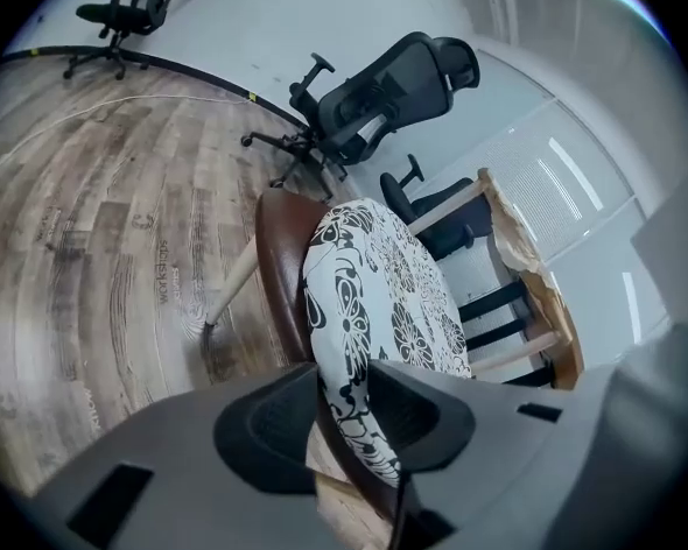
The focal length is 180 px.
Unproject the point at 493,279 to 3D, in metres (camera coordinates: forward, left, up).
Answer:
(1.068, -1.092, -0.034)

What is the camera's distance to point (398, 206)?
0.819 metres

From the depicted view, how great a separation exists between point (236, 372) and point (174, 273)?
0.308 m

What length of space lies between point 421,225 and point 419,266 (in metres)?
0.105

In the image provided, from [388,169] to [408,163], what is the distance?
21.7cm

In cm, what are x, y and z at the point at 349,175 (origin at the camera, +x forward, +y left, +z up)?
(192.7, -6.8, 119.1)

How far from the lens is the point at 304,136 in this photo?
0.926 meters

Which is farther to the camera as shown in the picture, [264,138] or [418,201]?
[418,201]

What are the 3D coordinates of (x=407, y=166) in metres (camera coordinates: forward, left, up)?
(1.514, -0.631, 1.070)

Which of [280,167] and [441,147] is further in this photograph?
[441,147]

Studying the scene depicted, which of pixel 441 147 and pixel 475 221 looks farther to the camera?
pixel 441 147

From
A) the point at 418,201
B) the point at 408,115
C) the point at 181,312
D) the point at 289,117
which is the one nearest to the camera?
the point at 181,312

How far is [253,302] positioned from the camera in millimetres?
499

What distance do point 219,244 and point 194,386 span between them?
413 mm

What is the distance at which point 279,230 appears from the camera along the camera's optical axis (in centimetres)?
13.1

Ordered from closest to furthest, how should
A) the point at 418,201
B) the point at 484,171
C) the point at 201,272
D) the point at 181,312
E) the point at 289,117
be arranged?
the point at 484,171
the point at 181,312
the point at 201,272
the point at 418,201
the point at 289,117

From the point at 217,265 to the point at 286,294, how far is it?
1.591 ft

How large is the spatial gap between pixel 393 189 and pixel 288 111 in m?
1.707

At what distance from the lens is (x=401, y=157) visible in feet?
5.073

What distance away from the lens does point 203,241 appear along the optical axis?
0.448m

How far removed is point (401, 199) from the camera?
2.830 ft

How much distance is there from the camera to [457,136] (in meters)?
1.187

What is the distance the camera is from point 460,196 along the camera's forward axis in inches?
12.02
